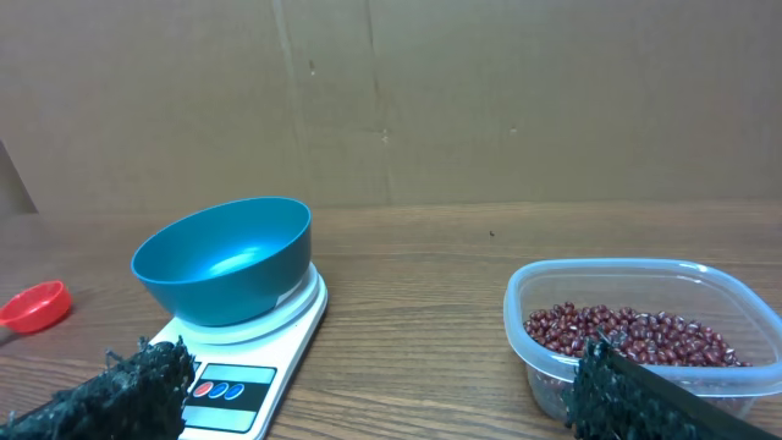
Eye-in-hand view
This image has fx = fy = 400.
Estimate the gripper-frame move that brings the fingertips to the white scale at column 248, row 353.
left: 12.1 cm, down: 17.7 cm and forward: 18.9 cm
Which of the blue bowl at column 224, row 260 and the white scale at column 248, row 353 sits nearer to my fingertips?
white scale
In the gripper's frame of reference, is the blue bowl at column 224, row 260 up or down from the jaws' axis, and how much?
down: 15.8 cm
